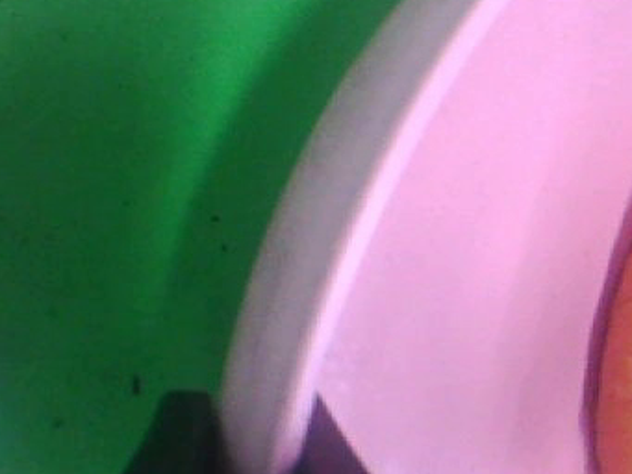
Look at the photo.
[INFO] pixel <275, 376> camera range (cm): 10
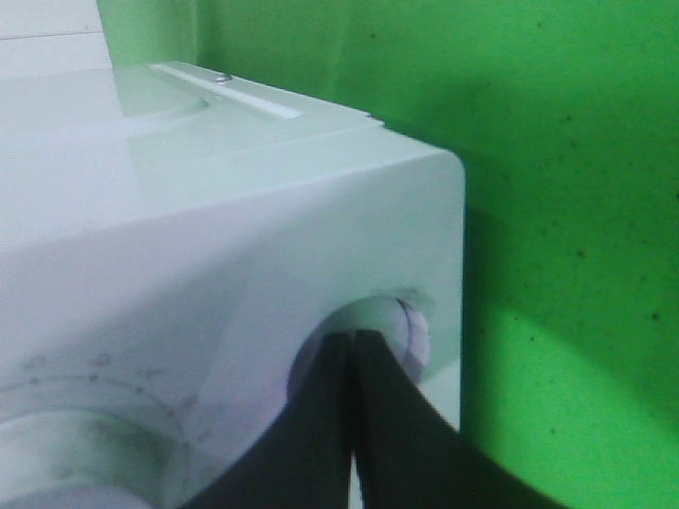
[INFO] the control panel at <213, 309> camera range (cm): 9
